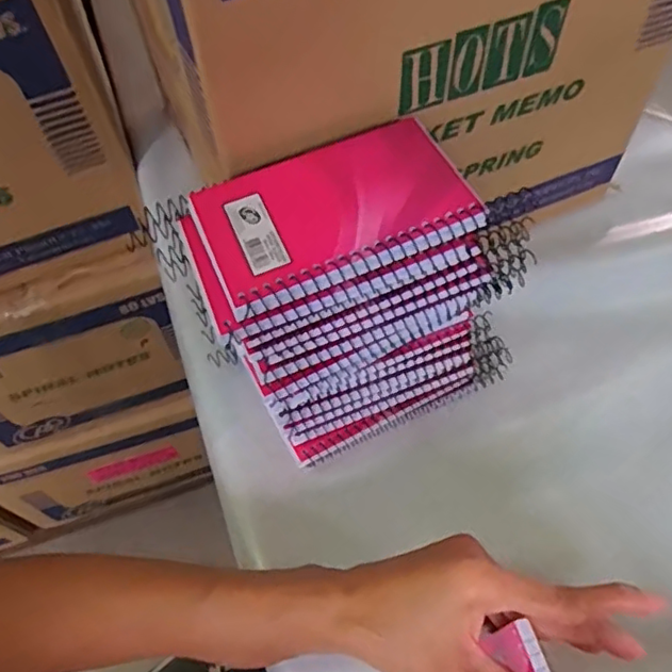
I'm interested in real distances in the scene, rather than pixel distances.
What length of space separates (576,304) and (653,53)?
0.171 metres

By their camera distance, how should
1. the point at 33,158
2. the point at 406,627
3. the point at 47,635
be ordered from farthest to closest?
the point at 33,158 > the point at 47,635 > the point at 406,627

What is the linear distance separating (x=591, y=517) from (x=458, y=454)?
0.091 metres

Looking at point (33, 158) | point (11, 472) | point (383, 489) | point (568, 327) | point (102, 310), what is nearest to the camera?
point (383, 489)

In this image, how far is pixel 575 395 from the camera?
0.446 m

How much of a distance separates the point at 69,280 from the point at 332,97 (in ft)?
1.348

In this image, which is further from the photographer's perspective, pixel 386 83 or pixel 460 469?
pixel 460 469

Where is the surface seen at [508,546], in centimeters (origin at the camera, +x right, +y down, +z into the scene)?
(10.8, 13.3, 40.2)

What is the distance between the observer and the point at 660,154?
55.5 cm

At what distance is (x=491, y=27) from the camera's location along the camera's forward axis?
1.123ft

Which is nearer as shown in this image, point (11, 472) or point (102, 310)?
point (102, 310)

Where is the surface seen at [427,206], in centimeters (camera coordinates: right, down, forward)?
(4.5, -6.4, 31.9)

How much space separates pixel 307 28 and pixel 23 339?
1.668 feet

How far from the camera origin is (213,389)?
1.505 feet

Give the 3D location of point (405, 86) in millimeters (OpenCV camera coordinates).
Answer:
(37, -135, 350)

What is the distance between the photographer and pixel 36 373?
740mm

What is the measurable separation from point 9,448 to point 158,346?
11.36 inches

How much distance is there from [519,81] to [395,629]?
1.018 ft

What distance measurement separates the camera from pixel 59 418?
847 millimetres

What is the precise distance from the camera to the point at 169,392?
0.888 m

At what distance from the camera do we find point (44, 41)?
1.502 ft

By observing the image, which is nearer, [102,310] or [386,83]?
[386,83]

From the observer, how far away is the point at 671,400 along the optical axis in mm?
447
